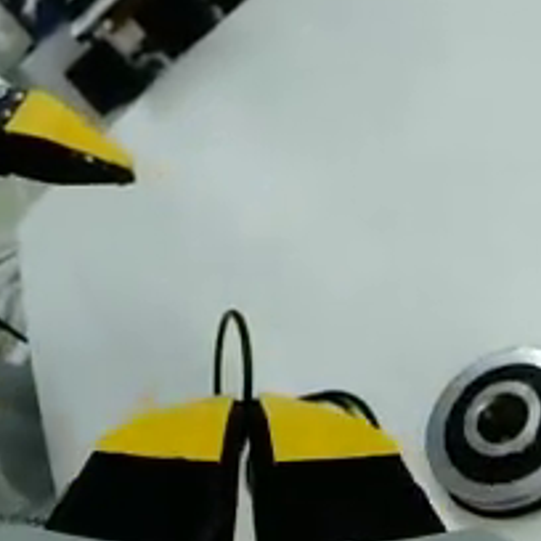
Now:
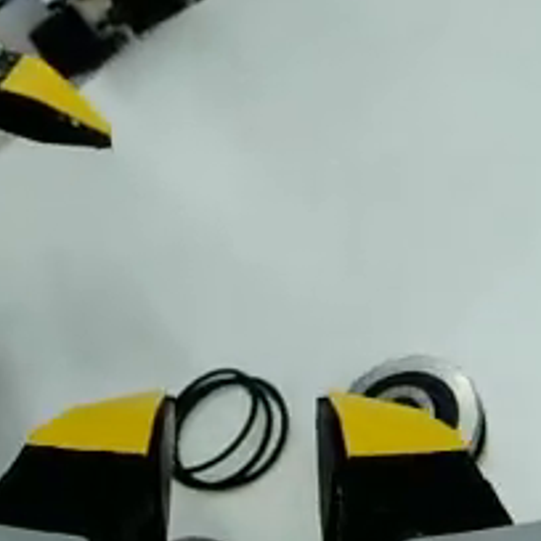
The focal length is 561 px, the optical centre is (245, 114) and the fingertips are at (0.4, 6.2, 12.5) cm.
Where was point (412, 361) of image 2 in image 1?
[514, 353]
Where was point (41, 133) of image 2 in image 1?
[57, 174]
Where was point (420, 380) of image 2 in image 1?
[524, 374]
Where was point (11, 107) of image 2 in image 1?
[23, 149]
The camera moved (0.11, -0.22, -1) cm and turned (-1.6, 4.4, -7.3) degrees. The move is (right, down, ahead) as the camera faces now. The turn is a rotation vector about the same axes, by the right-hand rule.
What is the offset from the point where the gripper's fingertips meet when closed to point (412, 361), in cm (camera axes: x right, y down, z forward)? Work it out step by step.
In image 1: (514, 353)
Lens distortion: noticeable, but triangulation still works here
Without the rotation = (514, 353) rotated by (1.6, -4.4, 7.3) degrees = (430, 356)
Shift in x = 430 - 412 = 18 px
Pixels from centre = 430 - 245 = 185 px
Depth = (focal length * move right - pixels from centre * move ahead) / shift = (561 * 0.11 - 185 * (-1)) / 18 = (61.71 - (-185)) / 18 = 246.71 / 18 = 13.7 cm
Right of the camera ≈ 4.5 cm
Down from the camera ≈ 6.7 cm
Offset = (right, down, depth) - fingertips = (4.5, 6.7, 13.7) - (0.4, 6.2, 12.5) = (4.1, 0.5, 1.2) cm
Between the fingers? maybe
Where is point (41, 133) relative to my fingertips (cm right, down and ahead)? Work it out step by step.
In image 1: (57, 174)
Lens distortion: too large to triangulate
Depth by eye ≈ 20.3 cm
Right of the camera ≈ -7.7 cm
Down from the camera ≈ 0.7 cm
Offset = (right, down, depth) - fingertips = (-7.7, 0.7, 20.3) - (0.4, 6.2, 12.5) = (-8.1, -5.5, 7.8) cm
Between the fingers? no
